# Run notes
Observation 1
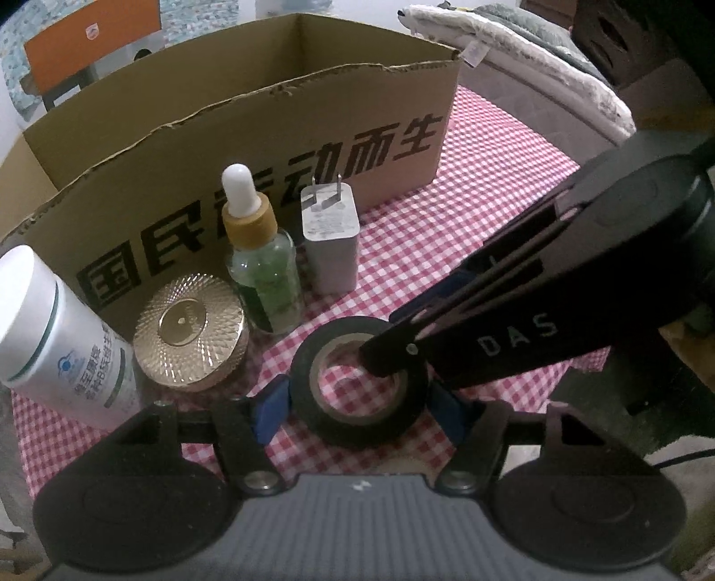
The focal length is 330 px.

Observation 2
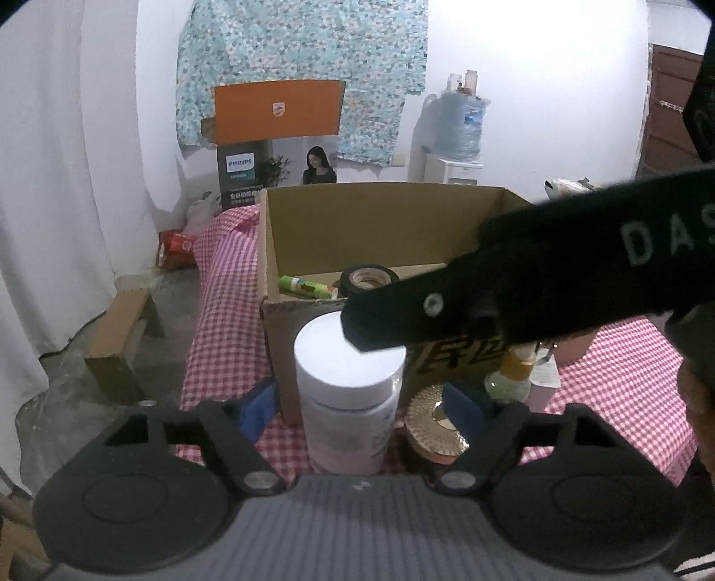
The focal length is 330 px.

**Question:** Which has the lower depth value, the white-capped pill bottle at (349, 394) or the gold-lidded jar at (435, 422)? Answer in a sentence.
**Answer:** Between the white-capped pill bottle at (349, 394) and the gold-lidded jar at (435, 422), the lens is nearest to the white-capped pill bottle.

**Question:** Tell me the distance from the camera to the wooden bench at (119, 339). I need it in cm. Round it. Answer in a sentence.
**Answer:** Seen from the camera, the wooden bench at (119, 339) lies at a depth of 67 cm.

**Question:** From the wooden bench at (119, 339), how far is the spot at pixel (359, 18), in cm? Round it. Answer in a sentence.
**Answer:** In the real scene, the wooden bench at (119, 339) and the spot at pixel (359, 18) are separated by 183 cm, point to point.

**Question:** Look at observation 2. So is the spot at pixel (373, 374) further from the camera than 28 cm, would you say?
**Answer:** No.

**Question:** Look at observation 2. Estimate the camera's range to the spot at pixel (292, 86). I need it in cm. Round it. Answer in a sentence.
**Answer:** The range from the camera to the spot at pixel (292, 86) is 92 cm.

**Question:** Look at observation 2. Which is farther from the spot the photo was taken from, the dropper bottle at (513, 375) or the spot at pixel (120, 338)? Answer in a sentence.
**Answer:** Seen from the camera, of the dropper bottle at (513, 375) and the spot at pixel (120, 338) the further one is the spot at pixel (120, 338).

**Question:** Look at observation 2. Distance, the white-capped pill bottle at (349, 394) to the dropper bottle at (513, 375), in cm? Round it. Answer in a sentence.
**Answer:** As the crow flies, the white-capped pill bottle at (349, 394) to the dropper bottle at (513, 375) is 11 cm.

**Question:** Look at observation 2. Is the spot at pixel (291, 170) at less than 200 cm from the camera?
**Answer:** Yes.

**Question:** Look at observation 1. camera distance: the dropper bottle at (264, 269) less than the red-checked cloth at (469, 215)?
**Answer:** Yes.

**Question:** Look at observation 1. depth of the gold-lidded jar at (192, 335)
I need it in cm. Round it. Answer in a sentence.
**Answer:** The z-distance from the camera to the gold-lidded jar at (192, 335) is 12 cm.

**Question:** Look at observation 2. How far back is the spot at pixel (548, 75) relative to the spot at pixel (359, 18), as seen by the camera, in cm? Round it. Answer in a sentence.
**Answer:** The range offset of the spot at pixel (548, 75) beyond the spot at pixel (359, 18) is 28 cm.

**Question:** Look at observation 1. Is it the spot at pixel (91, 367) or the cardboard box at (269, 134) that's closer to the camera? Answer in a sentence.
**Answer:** Comparing how far the spot at pixel (91, 367) and the cardboard box at (269, 134) are from the camera, the nearer is the spot at pixel (91, 367).

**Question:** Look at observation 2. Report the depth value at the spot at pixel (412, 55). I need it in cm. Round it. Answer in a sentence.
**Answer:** The spot at pixel (412, 55) is at a depth of 145 cm.

